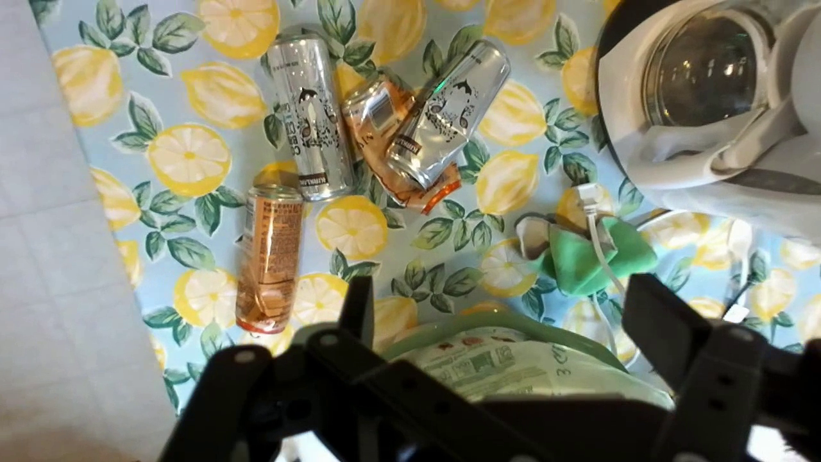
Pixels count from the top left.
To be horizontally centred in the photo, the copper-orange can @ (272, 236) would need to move right.
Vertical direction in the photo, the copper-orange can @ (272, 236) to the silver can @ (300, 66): up.
